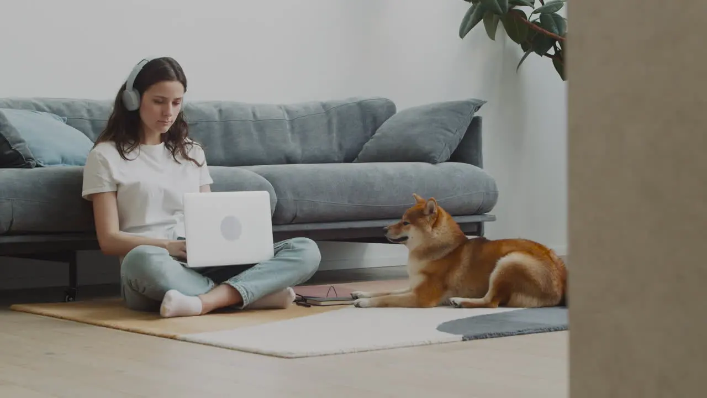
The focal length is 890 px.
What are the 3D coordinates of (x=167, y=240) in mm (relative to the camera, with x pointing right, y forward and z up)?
(-566, 2697, -127)

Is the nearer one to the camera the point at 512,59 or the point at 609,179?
the point at 609,179

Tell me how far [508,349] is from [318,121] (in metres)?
2.46

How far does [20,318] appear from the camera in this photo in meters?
2.62

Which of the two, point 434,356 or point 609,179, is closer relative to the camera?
point 609,179

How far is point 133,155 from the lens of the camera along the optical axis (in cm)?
285

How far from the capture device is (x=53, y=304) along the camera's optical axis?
293 cm

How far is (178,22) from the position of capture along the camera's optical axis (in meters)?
4.17

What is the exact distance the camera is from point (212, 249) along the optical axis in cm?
260

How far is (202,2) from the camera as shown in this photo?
4.26 m

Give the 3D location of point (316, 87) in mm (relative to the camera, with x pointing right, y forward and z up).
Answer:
(-191, 4613, 580)

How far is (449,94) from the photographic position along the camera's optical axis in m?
5.02

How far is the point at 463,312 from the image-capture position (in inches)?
102

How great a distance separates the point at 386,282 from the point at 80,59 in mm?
1668

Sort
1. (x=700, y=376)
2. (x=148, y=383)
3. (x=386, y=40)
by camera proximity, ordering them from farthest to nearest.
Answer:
(x=386, y=40)
(x=148, y=383)
(x=700, y=376)

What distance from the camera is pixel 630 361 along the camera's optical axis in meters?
0.59

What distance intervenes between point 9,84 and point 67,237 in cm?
108

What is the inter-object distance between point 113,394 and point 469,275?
147 cm

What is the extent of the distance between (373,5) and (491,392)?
359 centimetres

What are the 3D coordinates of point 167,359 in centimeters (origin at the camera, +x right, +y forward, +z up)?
(-39, 186, -34)

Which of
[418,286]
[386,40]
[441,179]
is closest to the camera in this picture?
[418,286]

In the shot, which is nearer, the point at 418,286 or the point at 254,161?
the point at 418,286

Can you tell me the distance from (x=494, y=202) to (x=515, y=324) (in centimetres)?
168
